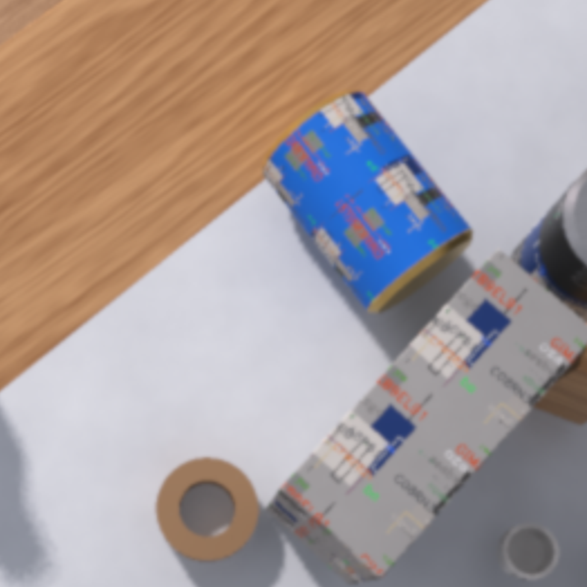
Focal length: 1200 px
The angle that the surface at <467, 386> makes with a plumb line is 90 deg.
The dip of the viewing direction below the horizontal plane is 74 deg.
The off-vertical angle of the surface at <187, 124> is 90 deg.
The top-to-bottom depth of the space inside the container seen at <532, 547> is 0.016 meters.
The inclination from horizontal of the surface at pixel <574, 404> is 90 deg.
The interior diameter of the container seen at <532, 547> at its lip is 0.026 meters.
